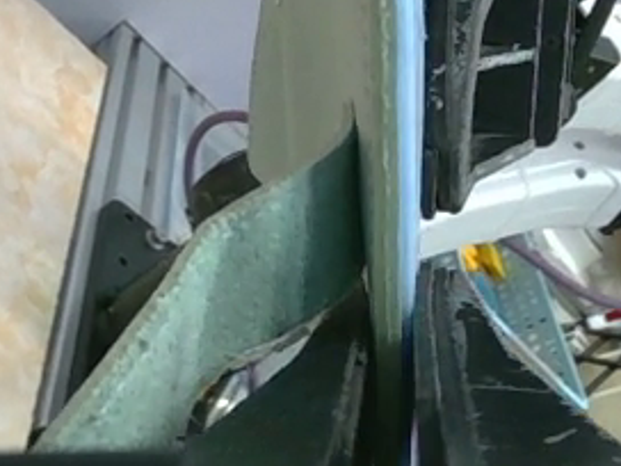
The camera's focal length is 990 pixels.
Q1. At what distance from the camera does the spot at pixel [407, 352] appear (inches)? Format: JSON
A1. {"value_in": 4.5}

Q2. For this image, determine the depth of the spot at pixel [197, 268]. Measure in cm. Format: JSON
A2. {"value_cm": 11.6}

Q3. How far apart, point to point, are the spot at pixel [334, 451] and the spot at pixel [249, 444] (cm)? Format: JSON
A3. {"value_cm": 0.7}

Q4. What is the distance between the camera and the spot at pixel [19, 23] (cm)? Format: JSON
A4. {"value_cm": 64.4}

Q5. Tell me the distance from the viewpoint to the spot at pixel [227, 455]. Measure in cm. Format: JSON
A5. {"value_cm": 8.5}

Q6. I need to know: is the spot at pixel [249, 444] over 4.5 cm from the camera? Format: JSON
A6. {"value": true}

